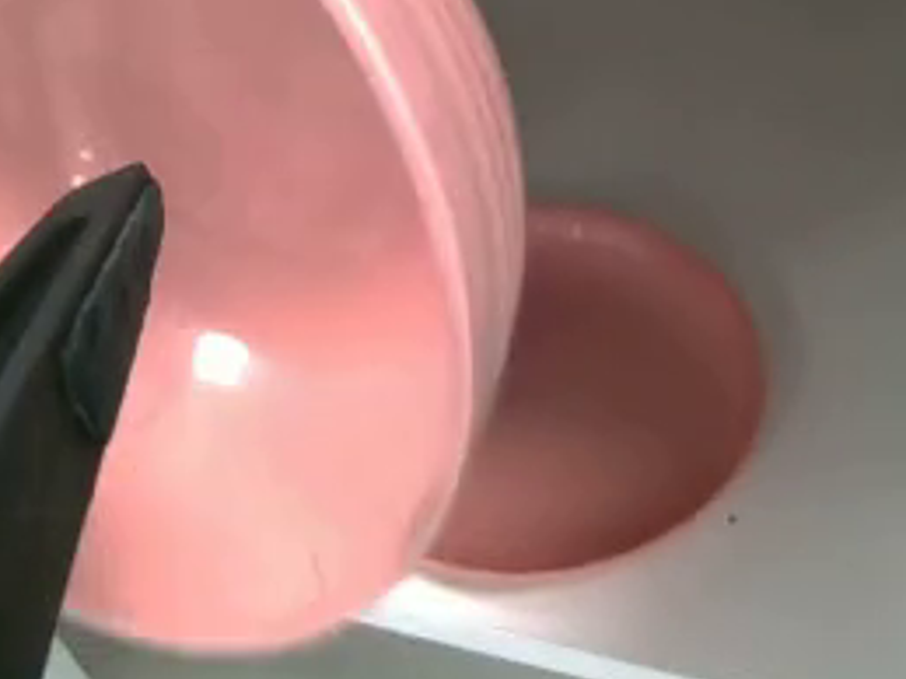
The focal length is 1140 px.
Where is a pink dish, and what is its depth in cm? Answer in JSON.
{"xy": [624, 421], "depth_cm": 36.7}
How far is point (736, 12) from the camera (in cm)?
50.9
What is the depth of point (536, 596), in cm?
34.0
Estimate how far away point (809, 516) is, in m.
0.34
